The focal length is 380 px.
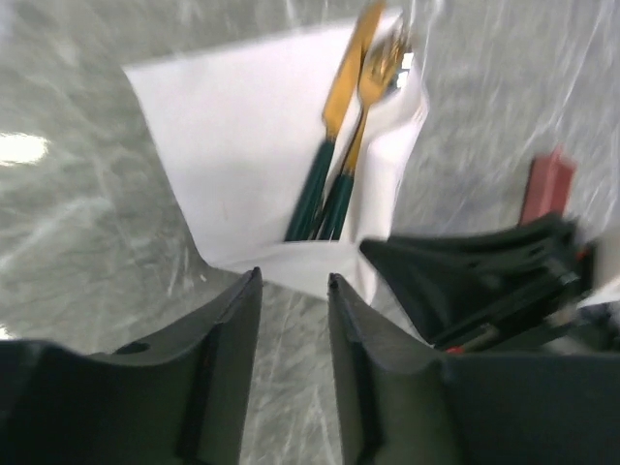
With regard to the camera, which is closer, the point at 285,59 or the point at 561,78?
the point at 285,59

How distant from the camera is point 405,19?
28.9 centimetres

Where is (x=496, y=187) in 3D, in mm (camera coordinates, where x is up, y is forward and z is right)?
(47, 374, 186)

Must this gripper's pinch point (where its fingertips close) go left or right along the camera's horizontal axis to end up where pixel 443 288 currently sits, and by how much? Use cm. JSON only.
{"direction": "right", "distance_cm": 8.7}

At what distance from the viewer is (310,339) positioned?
0.281m

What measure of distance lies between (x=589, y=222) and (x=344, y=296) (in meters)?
0.511

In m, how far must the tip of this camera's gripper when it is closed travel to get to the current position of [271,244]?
0.108

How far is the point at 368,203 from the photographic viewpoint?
0.260 meters

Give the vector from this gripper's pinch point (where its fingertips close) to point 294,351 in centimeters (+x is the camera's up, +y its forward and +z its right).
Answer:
(-6.7, 12.6, -0.5)

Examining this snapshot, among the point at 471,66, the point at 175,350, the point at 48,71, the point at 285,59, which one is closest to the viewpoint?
the point at 175,350

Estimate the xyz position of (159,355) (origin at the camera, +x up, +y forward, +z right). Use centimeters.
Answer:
(-2.2, 6.9, -2.7)

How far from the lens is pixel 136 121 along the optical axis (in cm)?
20.4

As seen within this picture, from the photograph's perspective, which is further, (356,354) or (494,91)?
(494,91)

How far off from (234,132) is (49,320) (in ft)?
0.474

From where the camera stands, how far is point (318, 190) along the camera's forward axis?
0.851 ft

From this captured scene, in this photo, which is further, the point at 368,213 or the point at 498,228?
the point at 498,228

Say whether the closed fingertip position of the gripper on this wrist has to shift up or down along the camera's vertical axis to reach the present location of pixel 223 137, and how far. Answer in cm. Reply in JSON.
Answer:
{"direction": "up", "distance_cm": 7.7}

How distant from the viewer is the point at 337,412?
6.3 centimetres

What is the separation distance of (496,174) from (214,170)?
0.923ft

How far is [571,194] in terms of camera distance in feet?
1.481

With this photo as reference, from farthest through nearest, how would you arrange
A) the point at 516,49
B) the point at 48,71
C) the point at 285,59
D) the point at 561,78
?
the point at 561,78 > the point at 516,49 > the point at 285,59 > the point at 48,71

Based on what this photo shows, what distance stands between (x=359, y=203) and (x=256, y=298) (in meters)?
0.169

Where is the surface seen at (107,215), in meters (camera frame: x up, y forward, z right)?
(0.010, 0.202, -0.108)

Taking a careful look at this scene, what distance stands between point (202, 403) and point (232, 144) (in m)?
0.192

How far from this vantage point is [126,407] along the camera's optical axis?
0.043m

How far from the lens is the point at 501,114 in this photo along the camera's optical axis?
363 millimetres

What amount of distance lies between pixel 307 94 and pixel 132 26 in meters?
0.109
